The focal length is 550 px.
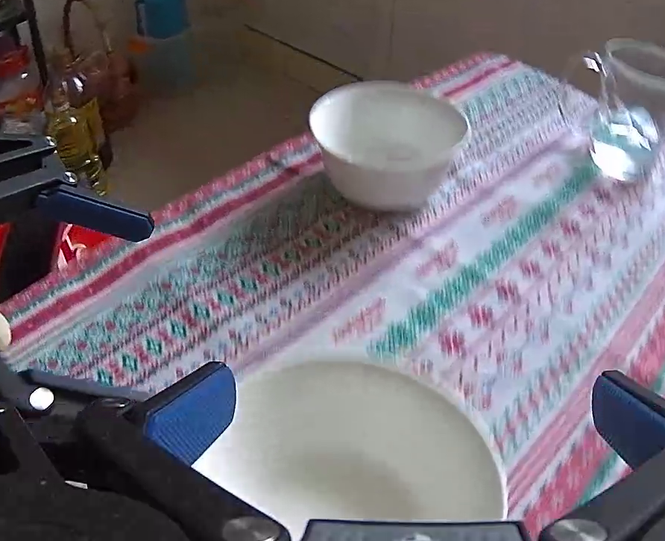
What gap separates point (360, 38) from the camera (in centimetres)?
137.4

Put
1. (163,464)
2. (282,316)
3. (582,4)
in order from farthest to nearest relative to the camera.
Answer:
(582,4)
(282,316)
(163,464)

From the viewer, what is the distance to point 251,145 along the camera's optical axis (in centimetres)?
142.4

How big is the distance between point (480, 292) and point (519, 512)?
142 mm

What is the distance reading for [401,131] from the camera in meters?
0.410

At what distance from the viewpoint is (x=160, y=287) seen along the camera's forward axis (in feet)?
1.119

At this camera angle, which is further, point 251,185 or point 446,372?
point 251,185

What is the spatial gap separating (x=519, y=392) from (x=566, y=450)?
42 mm

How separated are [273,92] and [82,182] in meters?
0.683

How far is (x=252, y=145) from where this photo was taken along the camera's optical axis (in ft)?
4.670

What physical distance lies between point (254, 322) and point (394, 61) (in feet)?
3.816

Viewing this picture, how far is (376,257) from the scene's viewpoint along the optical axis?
0.356 metres

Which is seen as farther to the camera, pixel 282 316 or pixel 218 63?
pixel 218 63

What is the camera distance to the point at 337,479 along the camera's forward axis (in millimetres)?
212

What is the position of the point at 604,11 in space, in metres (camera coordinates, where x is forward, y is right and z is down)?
(0.857, 0.492, -0.481)

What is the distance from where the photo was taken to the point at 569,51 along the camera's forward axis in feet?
3.156

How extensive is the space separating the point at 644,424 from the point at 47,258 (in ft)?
1.847

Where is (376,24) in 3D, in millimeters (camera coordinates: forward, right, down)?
(1305, 99, -619)

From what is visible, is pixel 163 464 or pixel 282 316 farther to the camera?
pixel 282 316

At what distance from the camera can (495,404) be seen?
0.915 feet

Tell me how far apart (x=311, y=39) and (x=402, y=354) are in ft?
4.618

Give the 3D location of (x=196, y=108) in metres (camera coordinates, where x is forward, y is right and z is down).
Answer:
(1.556, -0.410, -0.466)

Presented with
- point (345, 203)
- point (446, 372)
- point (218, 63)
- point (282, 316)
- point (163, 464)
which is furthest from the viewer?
point (218, 63)
